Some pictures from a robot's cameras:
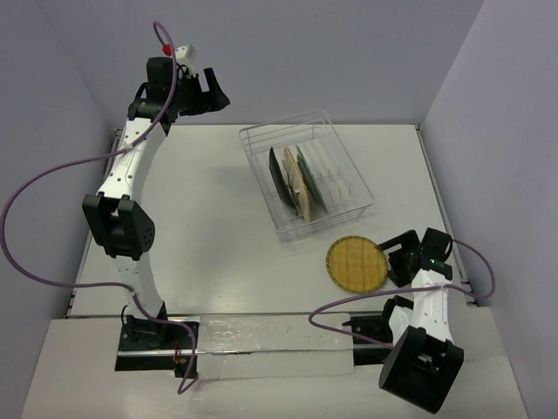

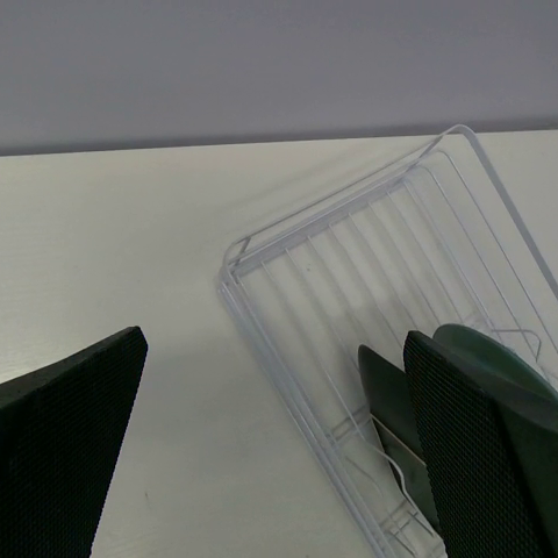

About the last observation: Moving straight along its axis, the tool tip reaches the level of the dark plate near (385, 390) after 0.086m.
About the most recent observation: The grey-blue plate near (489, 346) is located 0.274m from the end effector's fingertips.
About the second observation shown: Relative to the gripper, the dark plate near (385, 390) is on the right.
